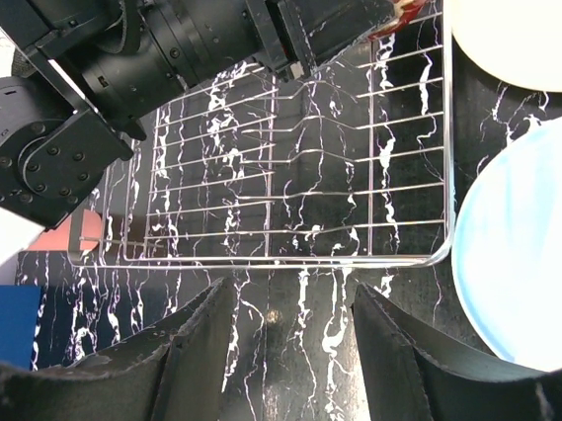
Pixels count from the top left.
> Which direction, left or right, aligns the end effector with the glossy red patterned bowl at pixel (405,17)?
Right
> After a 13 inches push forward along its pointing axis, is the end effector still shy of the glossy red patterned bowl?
No
